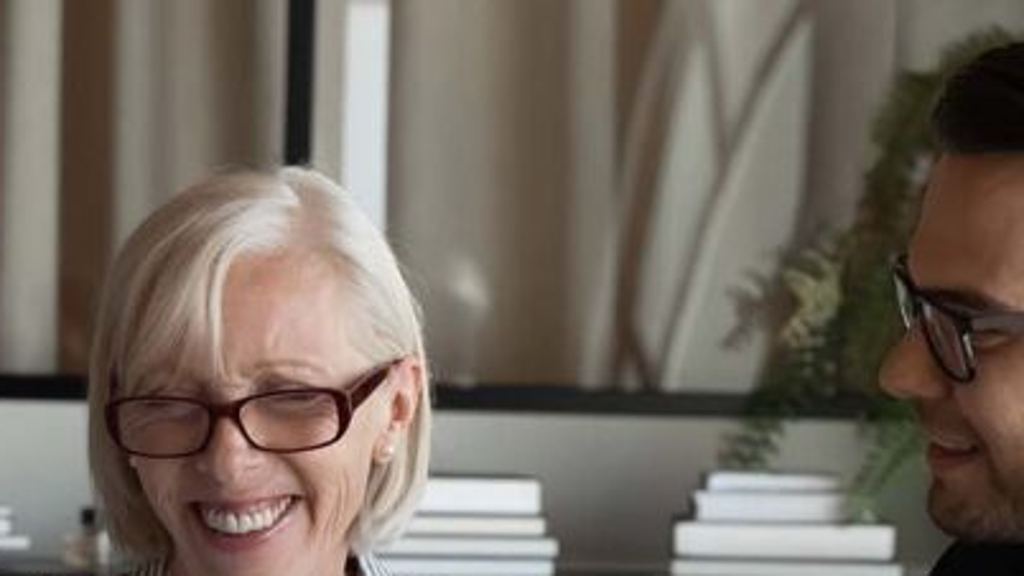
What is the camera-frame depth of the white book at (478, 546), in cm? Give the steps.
Opposite edges: (381, 548), (557, 548)
Actual span across the line of sight ~ 24.5 cm
Apparent span = 557 - 381 = 176 px
Focal length ~ 2630 px
Distance from the camera = focal length * actual span / apparent span = 2630 * 24.5 / 176 = 366.1 cm
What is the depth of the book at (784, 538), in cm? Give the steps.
Opposite edges: (672, 540), (897, 543)
Actual span across the line of sight ~ 32.0 cm
Apparent span = sqrt((897 - 672)**2 + (543 - 540)**2) = 225 px
Distance from the camera = focal length * actual span / apparent span = 2630 * 32.0 / 225 = 374.0 cm
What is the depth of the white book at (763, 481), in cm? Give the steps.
Opposite edges: (701, 480), (842, 482)
Actual span across the line of sight ~ 20.3 cm
Apparent span = sqrt((842 - 701)**2 + (482 - 480)**2) = 141 px
Distance from the camera = focal length * actual span / apparent span = 2630 * 20.3 / 141 = 378.6 cm
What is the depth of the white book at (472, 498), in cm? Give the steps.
Opposite edges: (420, 495), (543, 495)
Actual span across the line of sight ~ 17.2 cm
Apparent span = 543 - 420 = 123 px
Distance from the camera = focal length * actual span / apparent span = 2630 * 17.2 / 123 = 367.8 cm
